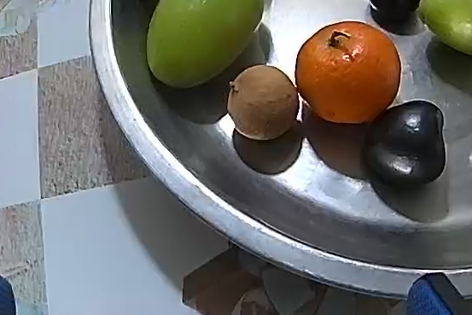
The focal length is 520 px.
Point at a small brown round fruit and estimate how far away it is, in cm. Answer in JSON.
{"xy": [263, 100], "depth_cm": 17.4}
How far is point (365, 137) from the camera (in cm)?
17.6
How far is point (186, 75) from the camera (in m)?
0.182
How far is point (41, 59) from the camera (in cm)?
22.4
